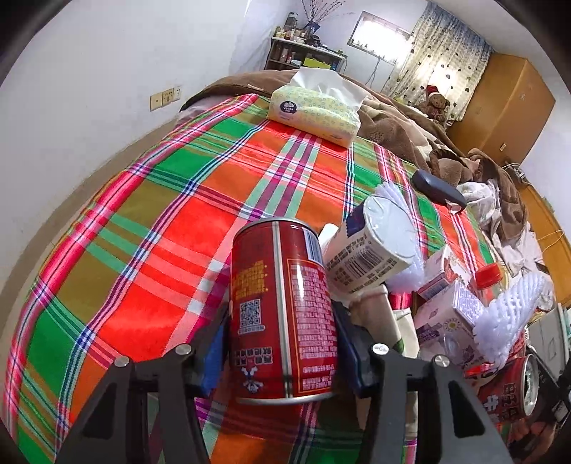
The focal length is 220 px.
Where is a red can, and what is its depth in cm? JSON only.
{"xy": [282, 324], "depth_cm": 8.0}
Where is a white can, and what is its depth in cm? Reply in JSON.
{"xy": [371, 247], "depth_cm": 10.7}
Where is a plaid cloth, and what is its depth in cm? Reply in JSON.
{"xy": [137, 274], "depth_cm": 11.5}
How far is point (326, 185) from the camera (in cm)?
22.0
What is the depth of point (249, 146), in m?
0.228
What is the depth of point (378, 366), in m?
0.066
